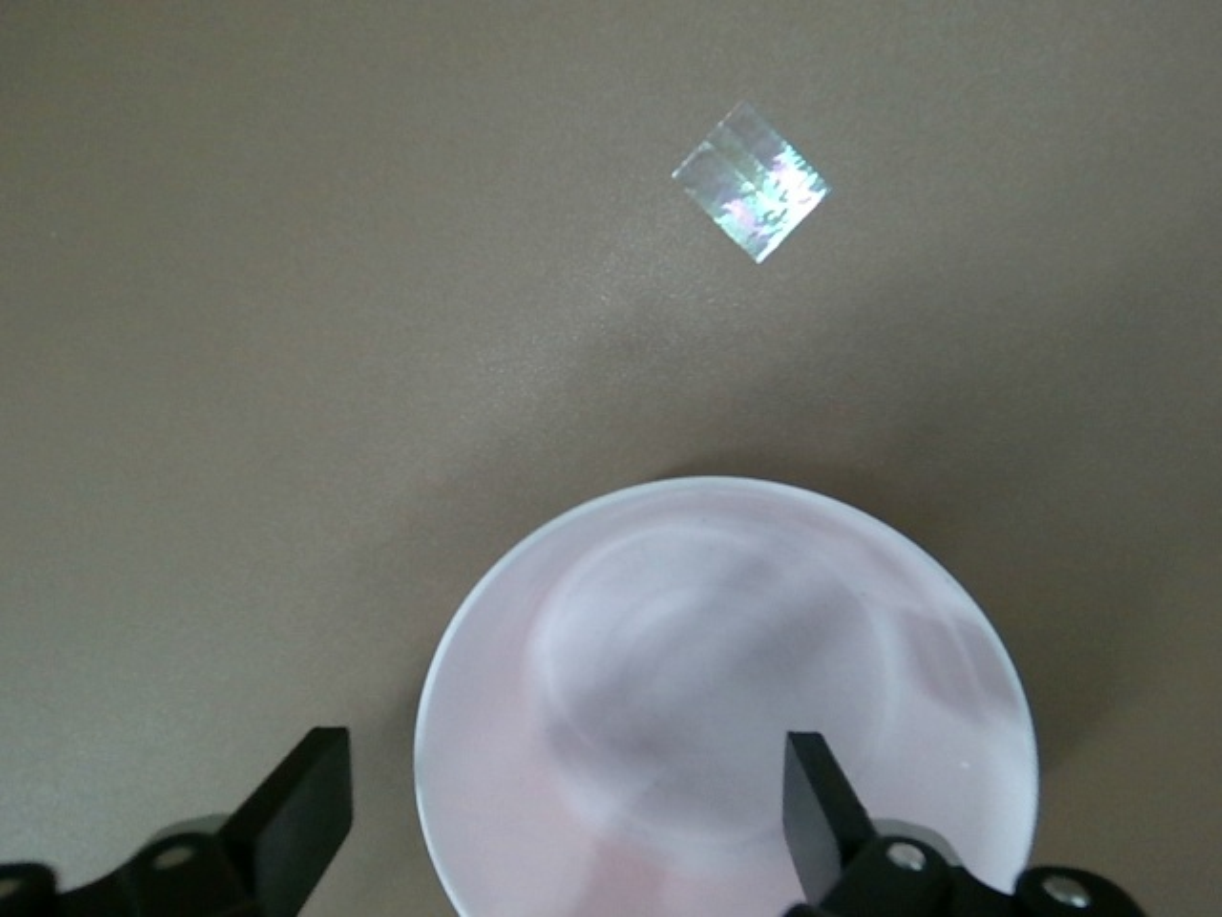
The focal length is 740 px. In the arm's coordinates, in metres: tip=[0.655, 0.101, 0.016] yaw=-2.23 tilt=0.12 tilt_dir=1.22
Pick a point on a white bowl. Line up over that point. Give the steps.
White bowl: pixel (625, 673)
Spot straight below the gripper: (585, 705)
Gap right in the picture ~ 0.010 m
Gap up in the picture ~ 0.008 m
Picture right, in the arm's axes = (cos(yaw), sin(yaw)) = (cos(-2.23), sin(-2.23)) = (-0.612, -0.790)
Picture up, in the arm's axes = (-sin(yaw), cos(yaw)) = (0.790, -0.612)
Move = gap right * picture right + gap up * picture up = 0.010 * (-0.612, -0.790) + 0.008 * (0.790, -0.612) = (0.000, -0.013) m
Target = tip + move = (0.655, 0.101) + (0.000, -0.013) = (0.655, 0.088) m
Length of the move = sqrt(0.000**2 + (-0.013)**2) = 0.013 m
Lined up to begin with (within 0.02 m)? 0.013 < 0.02, so yes
